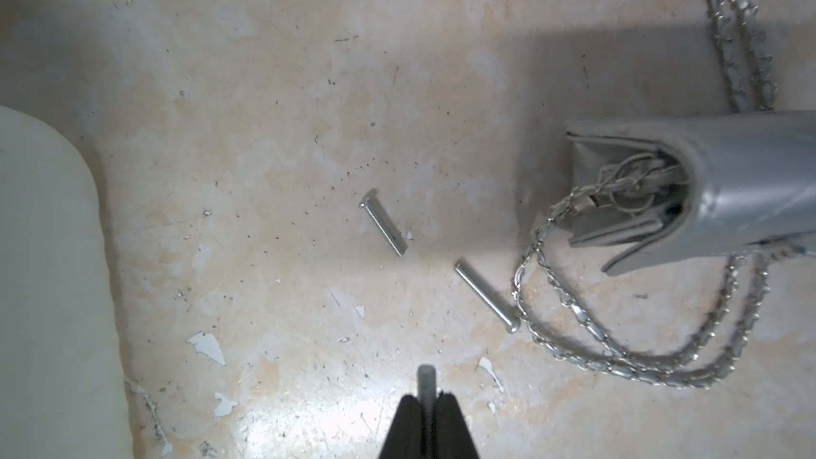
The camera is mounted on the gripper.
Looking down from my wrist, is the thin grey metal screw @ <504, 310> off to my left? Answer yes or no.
No
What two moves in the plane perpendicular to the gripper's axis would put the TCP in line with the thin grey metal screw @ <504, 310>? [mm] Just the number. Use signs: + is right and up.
46, -21
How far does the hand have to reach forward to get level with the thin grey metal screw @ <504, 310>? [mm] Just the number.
69
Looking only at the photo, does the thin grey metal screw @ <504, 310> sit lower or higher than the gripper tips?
Higher
